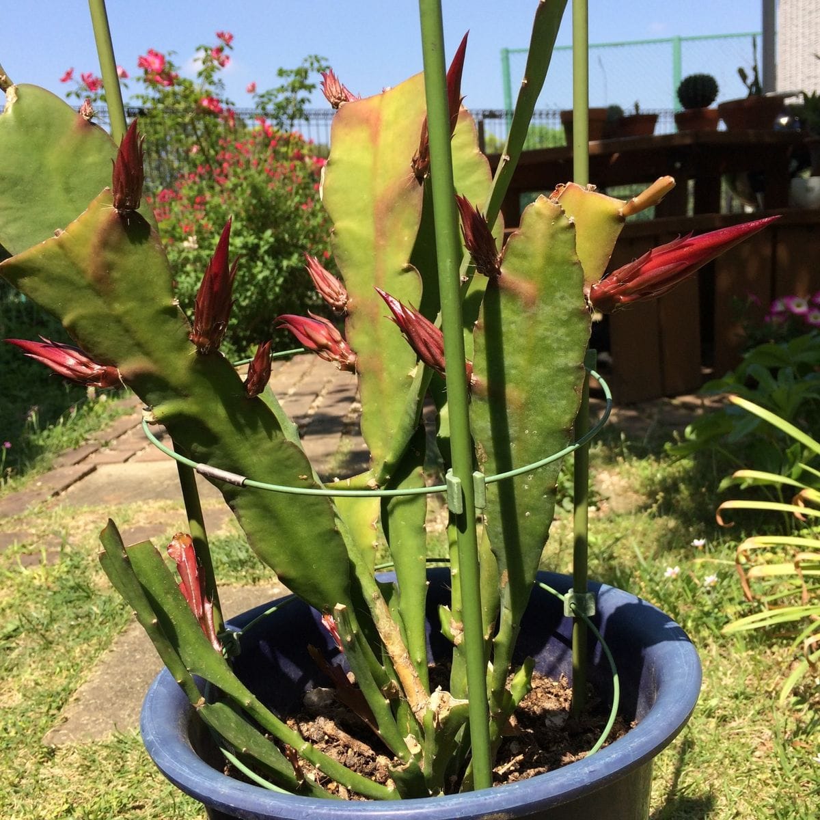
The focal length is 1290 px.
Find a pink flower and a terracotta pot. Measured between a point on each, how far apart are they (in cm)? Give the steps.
Pink flower: pixel (667, 266), depth ~ 82.5 cm
Terracotta pot: pixel (751, 112), depth ~ 262.1 cm
Difference across the image ~ 73.6 cm
Depth difference = 262.1 - 82.5 = 179.6 cm
Total distance = sqrt(difference across the image**2 + depth difference**2) = sqrt(73.6**2 + 179.6**2) = 194.1 cm
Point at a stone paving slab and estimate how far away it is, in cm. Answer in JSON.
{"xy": [131, 676], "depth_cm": 144.3}
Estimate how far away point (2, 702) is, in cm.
140.7
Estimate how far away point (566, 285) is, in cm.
85.5
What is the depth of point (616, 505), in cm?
181.8
